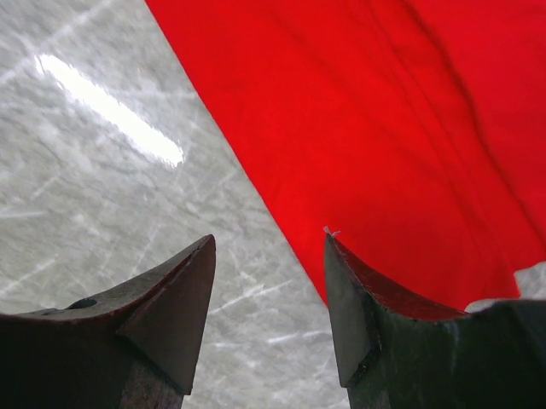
the depth at the surface at (293, 123)? Give it in cm. Format: JSON
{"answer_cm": 22.6}

the depth at the surface at (160, 249)? Give it in cm. Format: JSON
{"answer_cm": 26.0}

is the surface at (173, 31) further away than 40 cm from cam
Format: JSON
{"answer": false}

How far does the surface at (91, 148) lie from the point of view of this shot? Give it in cm. Format: JSON
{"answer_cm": 24.6}

Is the surface at (175, 257) further away from the camera than the surface at (485, 163)? Format: JSON
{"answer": false}

Determine the distance from the surface at (160, 249) to the surface at (335, 89). Give it in cm. Format: JSON
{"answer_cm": 17.5}

